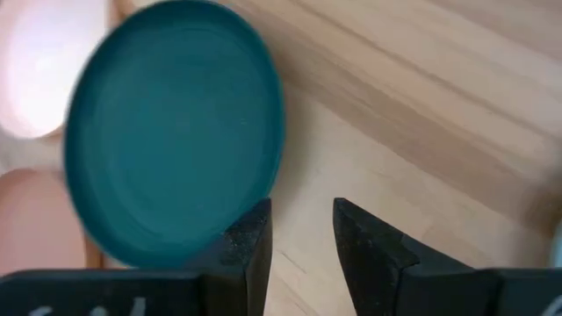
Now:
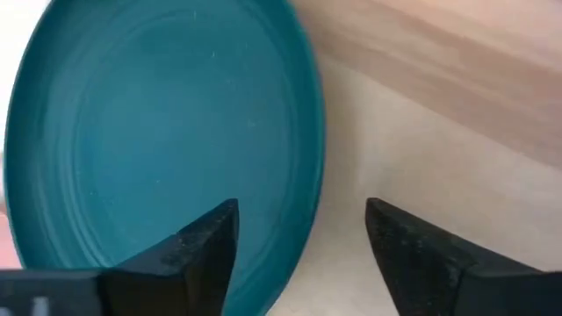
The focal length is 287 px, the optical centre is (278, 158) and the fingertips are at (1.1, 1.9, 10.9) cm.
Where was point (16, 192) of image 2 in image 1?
[73, 168]
